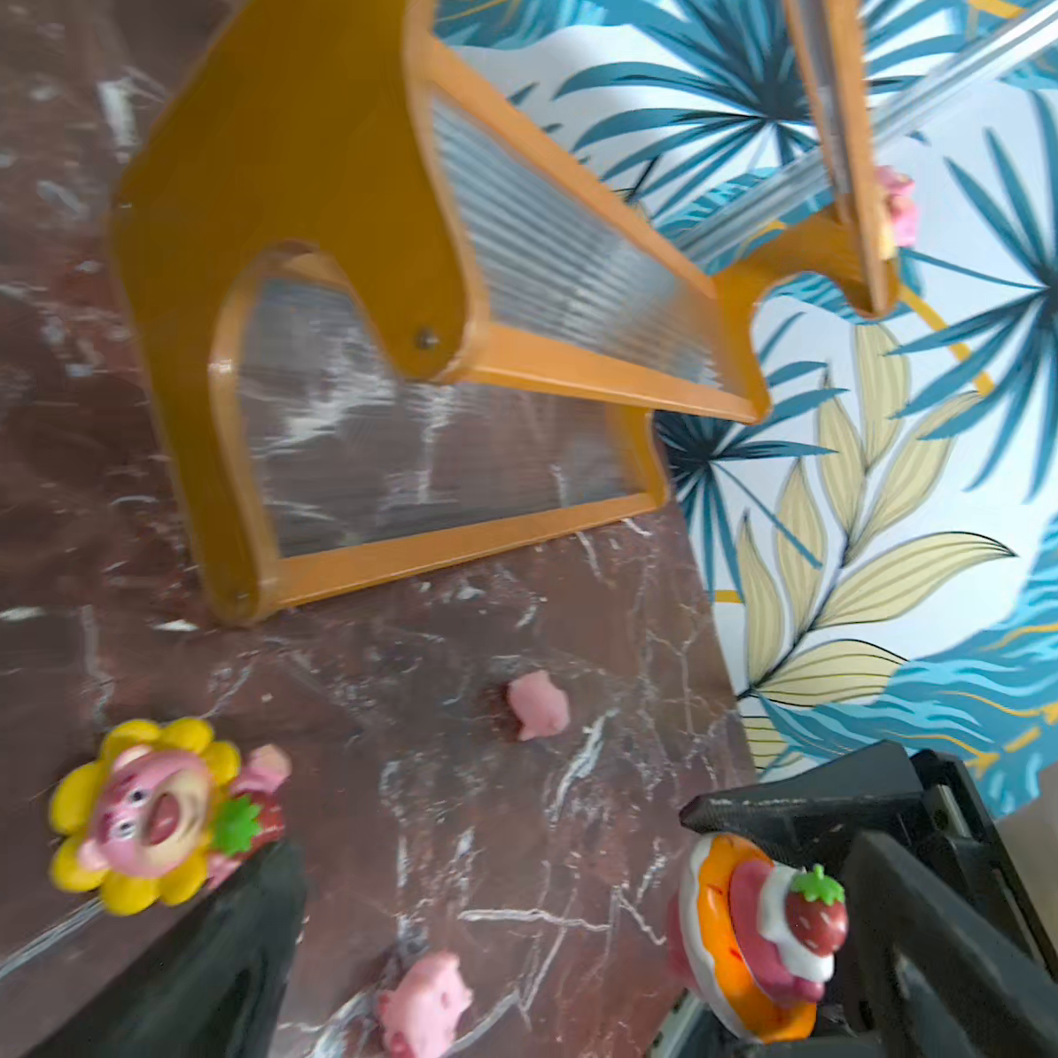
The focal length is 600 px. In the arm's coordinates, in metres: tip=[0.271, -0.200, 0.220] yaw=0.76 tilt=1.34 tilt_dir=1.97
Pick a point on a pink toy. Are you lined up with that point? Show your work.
Pink toy: pixel (424, 1007)
Going straight down, the gripper lands at: (22, 946)
Gap right in the picture ≈ 0.144 m
Gap up in the picture ≈ -0.011 m
Picture right, in the arm's axes = (cos(yaw), sin(yaw)) = (cos(0.76), sin(0.76)) = (0.725, 0.689)
Picture up, in the arm's axes = (-sin(yaw), cos(yaw)) = (-0.689, 0.725)
Move = gap right × picture right + gap up × picture up = 0.144 × (0.725, 0.689) + (-0.011) × (-0.689, 0.725) = (0.112, 0.091) m
Target = tip + move = (0.271, -0.200) + (0.112, 0.091) = (0.383, -0.109) m
Length of the move = √(0.112² + 0.091²) = 0.144 m
Lined up (within 0.02 m)? 0.144 ≥ 0.02, so no
